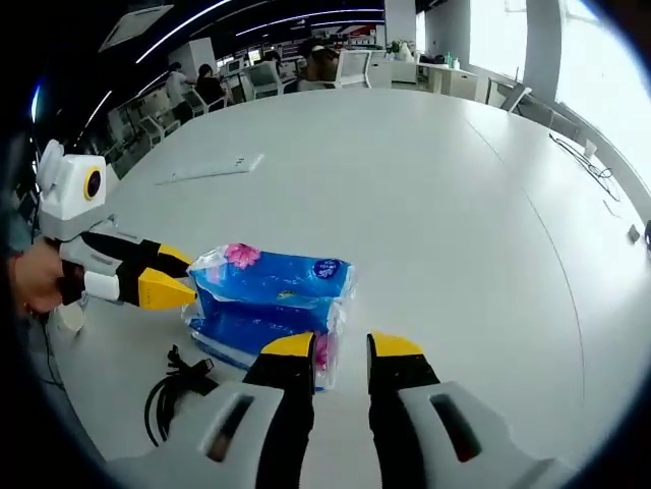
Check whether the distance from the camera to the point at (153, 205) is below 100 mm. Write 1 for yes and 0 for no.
0

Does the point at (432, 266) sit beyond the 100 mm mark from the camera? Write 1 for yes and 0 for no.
1

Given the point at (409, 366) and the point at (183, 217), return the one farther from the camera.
The point at (183, 217)

